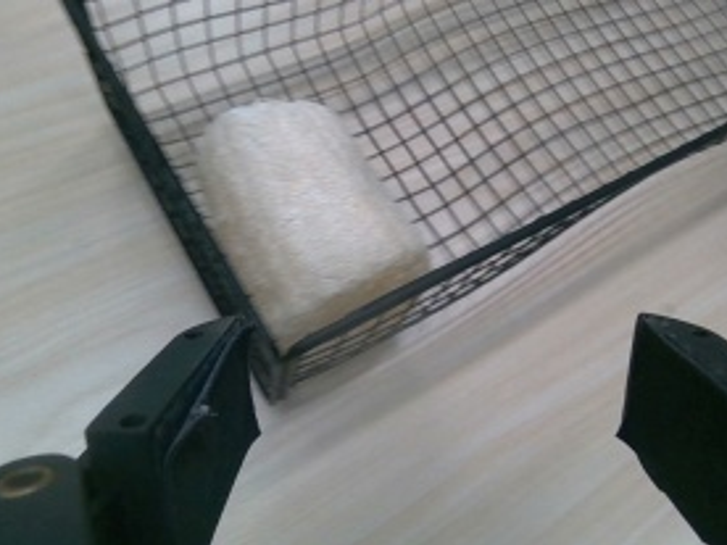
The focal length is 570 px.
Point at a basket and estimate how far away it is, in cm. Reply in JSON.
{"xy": [522, 106], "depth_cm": 29.3}
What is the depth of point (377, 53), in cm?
28.2
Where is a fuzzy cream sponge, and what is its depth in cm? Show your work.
Pixel: (320, 243)
Opposite edges: (224, 249), (366, 169)
Apparent size = sqrt((366 - 224)**2 + (249 - 169)**2) = 163 px
Actual size ~ 5.3 cm
Distance = focal length * actual size / apparent size = 570 * 5.3 / 163 = 18.5 cm
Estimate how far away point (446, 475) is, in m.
0.227
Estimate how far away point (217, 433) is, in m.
0.085
